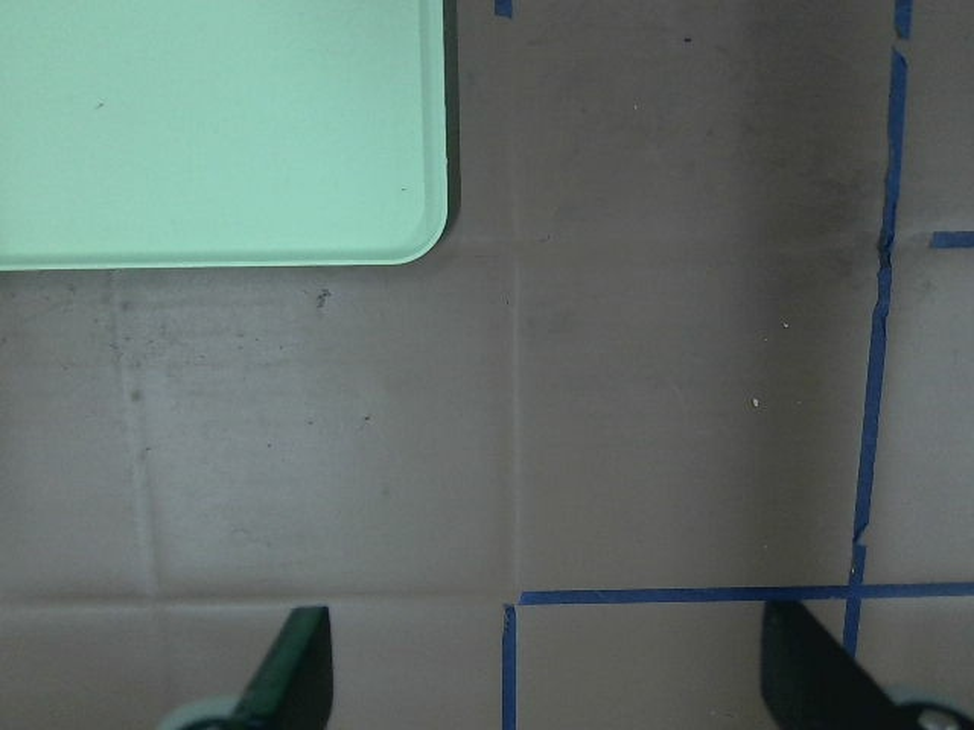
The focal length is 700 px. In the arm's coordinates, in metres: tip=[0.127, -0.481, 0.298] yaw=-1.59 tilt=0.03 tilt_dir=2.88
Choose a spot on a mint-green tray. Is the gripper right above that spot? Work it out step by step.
Mint-green tray: at (180, 133)
Where the gripper would land: (514, 396)
Offset right in the picture: about -0.200 m
Offset up in the picture: about 0.166 m
Picture right, in the arm's axes = (cos(yaw), sin(yaw)) = (cos(-1.59), sin(-1.59)) = (-0.019, -1.000)
Picture up, in the arm's axes = (-sin(yaw), cos(yaw)) = (1.000, -0.019)
Move = offset right * picture right + offset up * picture up = -0.200 * (-0.019, -1.000) + 0.166 * (1.000, -0.019) = (0.170, 0.197) m
Target = tip + move = (0.127, -0.481) + (0.170, 0.197) = (0.297, -0.284) m
Distance to move = sqrt(0.170^2 + 0.197^2) = 0.260 m
Lined up (within 0.02 m)? 0.260 >= 0.02, so no
